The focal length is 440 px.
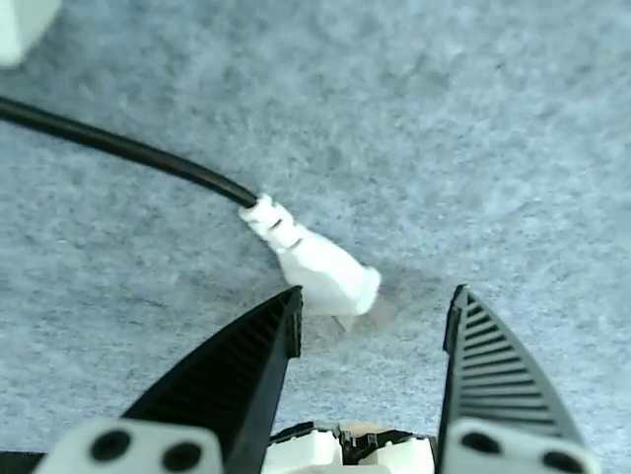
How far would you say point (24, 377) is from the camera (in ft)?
0.554

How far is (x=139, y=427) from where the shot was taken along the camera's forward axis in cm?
7.6

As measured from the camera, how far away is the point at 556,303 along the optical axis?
13.3cm

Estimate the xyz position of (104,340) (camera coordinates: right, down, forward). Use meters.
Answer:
(-0.069, 0.033, 0.147)

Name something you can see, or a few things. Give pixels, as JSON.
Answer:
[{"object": "white two-prong plug", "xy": [321, 274]}, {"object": "black cord", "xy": [119, 148]}]

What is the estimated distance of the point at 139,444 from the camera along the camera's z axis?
2.85 inches

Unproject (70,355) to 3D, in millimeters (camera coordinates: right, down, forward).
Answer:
(-85, 40, 155)

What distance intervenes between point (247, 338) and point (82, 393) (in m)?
0.116

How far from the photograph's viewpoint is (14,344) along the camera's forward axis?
147 millimetres

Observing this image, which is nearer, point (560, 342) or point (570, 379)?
point (560, 342)

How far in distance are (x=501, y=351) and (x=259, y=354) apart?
0.054 metres

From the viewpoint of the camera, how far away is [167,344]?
149mm

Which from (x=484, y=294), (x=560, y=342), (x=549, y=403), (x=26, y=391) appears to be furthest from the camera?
(x=26, y=391)

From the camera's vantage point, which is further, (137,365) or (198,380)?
(137,365)

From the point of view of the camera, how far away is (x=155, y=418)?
0.269 feet

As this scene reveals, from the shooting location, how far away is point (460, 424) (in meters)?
0.078

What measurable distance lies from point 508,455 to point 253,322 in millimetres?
63

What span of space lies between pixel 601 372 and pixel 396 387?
0.081 metres
